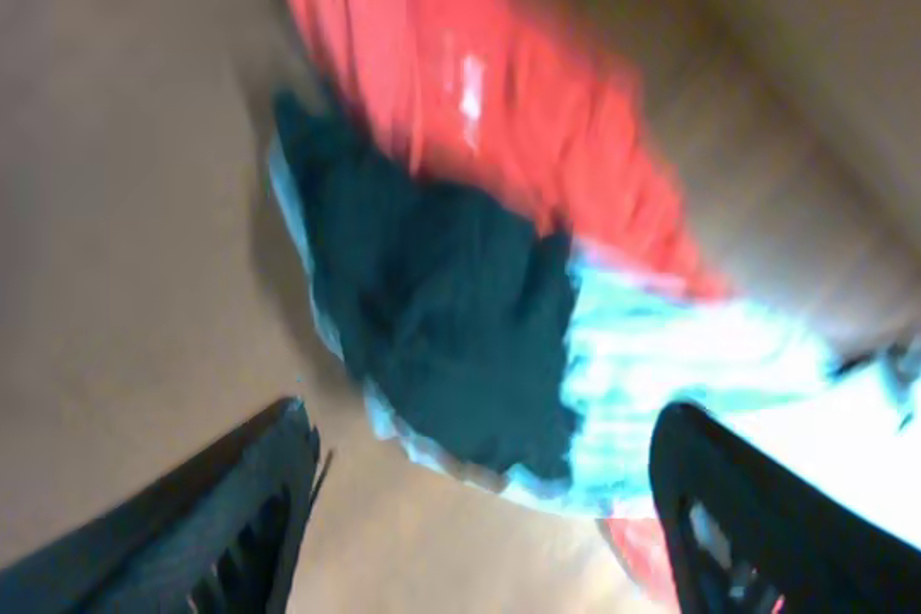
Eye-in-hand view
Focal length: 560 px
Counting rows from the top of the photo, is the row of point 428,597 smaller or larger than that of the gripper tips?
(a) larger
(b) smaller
(a)
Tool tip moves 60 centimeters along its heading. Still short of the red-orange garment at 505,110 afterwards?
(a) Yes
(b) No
(b)
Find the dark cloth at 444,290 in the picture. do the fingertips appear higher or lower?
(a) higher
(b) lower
(b)
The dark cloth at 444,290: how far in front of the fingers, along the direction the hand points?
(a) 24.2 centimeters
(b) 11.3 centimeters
(a)
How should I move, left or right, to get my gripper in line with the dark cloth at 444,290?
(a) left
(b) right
(a)
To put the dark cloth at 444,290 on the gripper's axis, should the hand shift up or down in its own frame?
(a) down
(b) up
(a)
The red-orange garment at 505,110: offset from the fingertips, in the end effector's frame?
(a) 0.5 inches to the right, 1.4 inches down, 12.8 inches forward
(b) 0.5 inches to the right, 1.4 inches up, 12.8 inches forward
(b)
